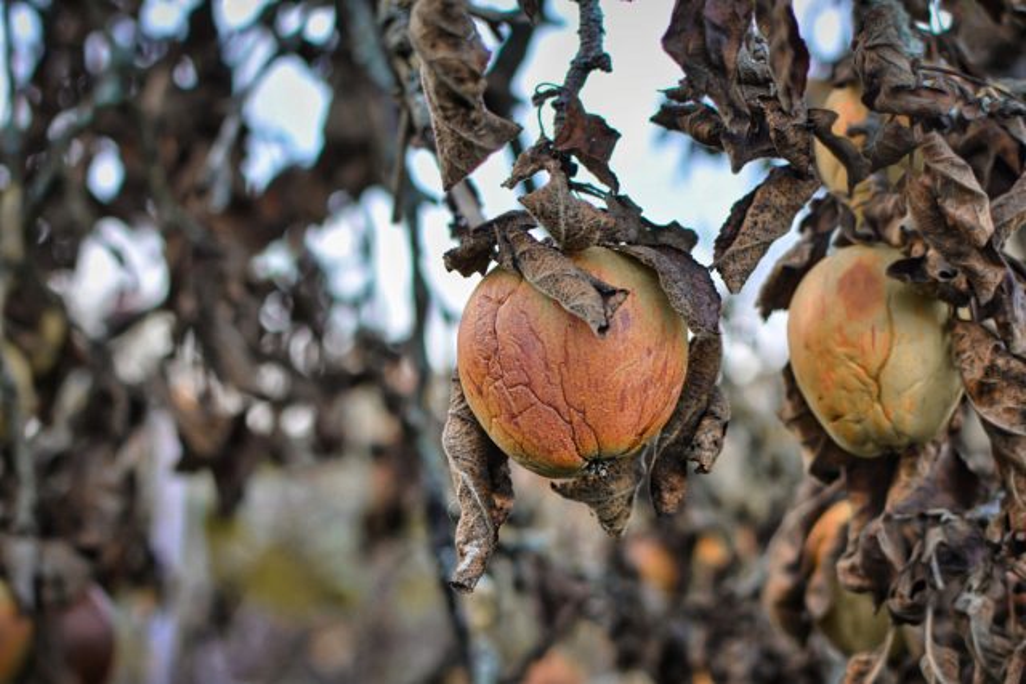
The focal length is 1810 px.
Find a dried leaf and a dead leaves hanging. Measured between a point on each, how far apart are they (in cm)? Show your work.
Dried leaf: pixel (475, 489), depth ≈ 53.8 cm
Dead leaves hanging: pixel (759, 223), depth ≈ 54.8 cm
Offset across the image ≈ 11.7 cm
Depth offset = 54.8 − 53.8 = 1.0 cm
Total distance = √(offset across the image² + depth offset²) = √(11.7² + 1.0²) = 11.7 cm
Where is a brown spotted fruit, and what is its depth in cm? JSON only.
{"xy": [571, 367], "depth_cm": 53.4}
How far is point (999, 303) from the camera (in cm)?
58.6
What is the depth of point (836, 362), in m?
0.625
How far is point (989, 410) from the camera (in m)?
0.590
